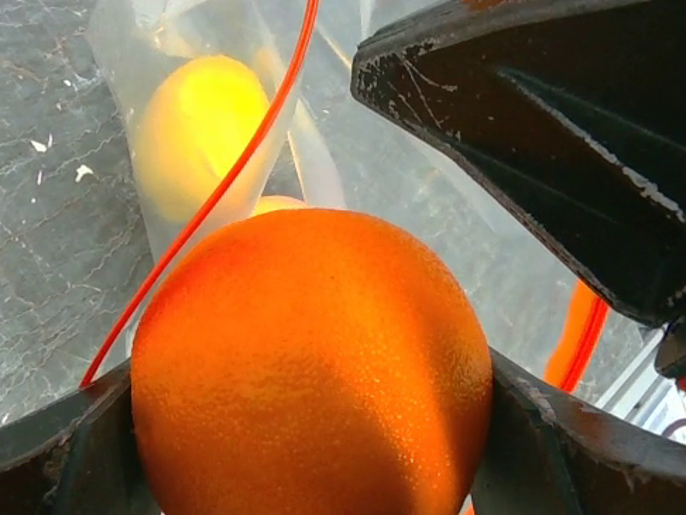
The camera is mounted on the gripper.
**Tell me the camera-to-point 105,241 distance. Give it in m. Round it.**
About 0.30 meters from the camera.

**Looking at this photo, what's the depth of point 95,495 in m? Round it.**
Around 0.06 meters.

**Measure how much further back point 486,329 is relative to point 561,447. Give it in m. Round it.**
Estimated 0.40 meters.

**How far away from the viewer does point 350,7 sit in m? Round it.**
It's roughly 0.45 meters from the lens.

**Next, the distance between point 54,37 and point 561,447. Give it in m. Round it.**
My estimate is 0.34 meters.

